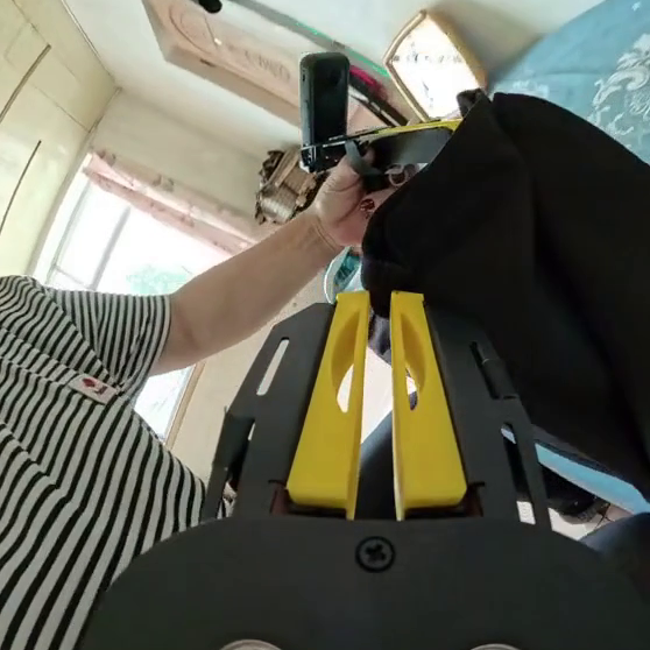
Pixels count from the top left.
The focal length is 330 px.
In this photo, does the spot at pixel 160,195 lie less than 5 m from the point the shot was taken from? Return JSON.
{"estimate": true}
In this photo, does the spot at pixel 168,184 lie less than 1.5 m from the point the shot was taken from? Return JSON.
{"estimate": false}
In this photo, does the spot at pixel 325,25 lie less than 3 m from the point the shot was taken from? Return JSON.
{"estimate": true}
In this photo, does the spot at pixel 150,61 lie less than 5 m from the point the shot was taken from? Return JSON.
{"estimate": true}
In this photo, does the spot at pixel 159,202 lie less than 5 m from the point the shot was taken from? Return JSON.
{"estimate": true}
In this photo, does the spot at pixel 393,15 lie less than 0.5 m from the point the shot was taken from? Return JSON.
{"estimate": false}
